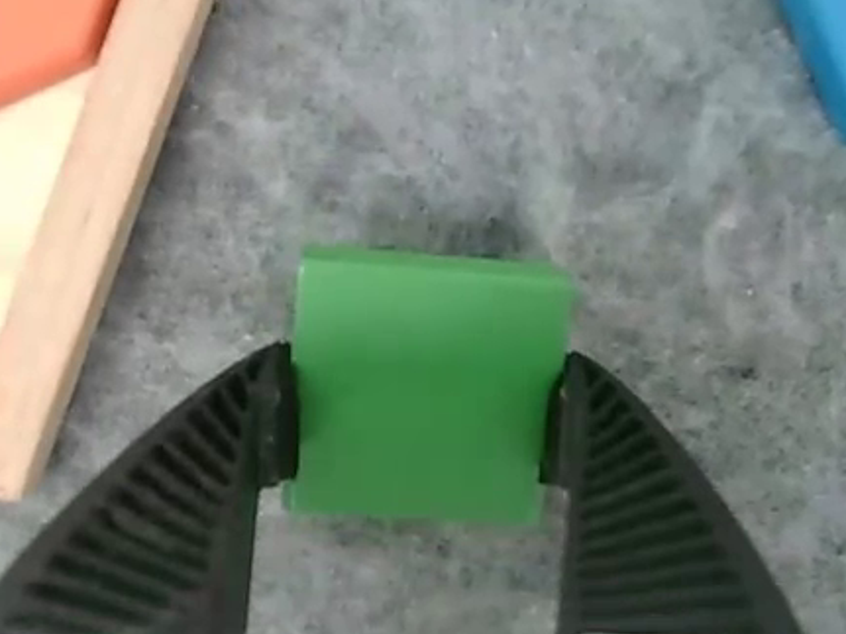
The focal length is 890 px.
**Question:** How far should the jaws open to grab the green wooden square at (428, 397)? A rough figure will do.
**Answer:** I'd put it at 3cm.

**Question:** Where along the depth axis is the green wooden square at (428, 397), counting from the camera? A rough figure will do.
**Answer:** It's roughly 12cm from the lens.

